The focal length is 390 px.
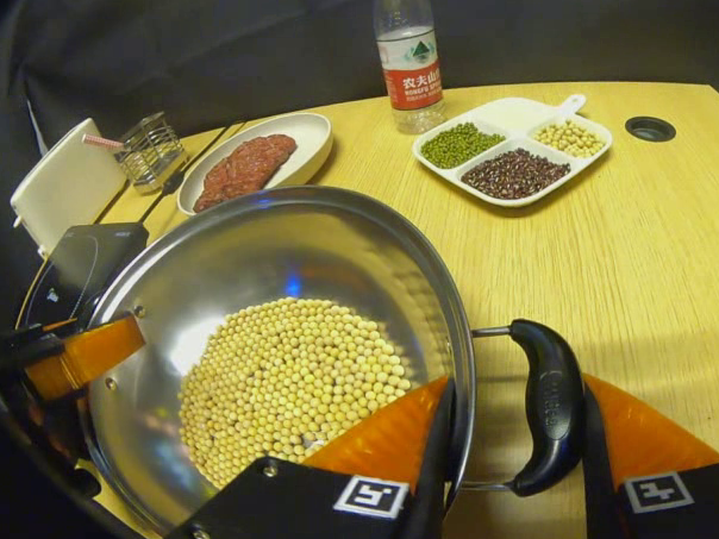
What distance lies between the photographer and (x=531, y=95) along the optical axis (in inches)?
15.29

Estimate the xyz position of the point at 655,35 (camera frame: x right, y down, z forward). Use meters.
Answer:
(0.335, -0.336, 0.278)

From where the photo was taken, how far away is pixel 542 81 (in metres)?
0.403

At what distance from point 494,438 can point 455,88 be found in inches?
18.73

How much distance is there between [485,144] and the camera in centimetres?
31.4

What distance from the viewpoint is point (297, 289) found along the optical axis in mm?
267

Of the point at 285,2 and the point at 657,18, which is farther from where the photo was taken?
the point at 285,2

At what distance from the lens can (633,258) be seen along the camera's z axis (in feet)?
0.647

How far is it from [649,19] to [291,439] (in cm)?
59.1

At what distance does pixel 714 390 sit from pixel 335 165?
15.80 inches

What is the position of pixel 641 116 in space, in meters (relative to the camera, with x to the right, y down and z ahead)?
(0.285, -0.186, 0.289)

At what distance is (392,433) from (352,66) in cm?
53.0

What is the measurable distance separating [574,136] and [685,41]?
268 mm

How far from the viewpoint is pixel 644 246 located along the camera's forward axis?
0.651 feet

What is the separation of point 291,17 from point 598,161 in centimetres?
47.8

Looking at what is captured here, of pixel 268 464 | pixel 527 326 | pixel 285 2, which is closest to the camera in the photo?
pixel 268 464

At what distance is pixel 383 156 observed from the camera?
38.6 centimetres

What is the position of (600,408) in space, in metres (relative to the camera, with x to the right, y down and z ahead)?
(0.072, 0.055, 0.098)

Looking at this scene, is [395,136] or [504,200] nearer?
[504,200]

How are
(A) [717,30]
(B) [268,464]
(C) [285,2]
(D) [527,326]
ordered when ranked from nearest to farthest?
(B) [268,464]
(D) [527,326]
(A) [717,30]
(C) [285,2]

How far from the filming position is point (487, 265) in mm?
241

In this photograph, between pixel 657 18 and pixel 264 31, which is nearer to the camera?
pixel 657 18

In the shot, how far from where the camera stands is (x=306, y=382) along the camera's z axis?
21.8 centimetres
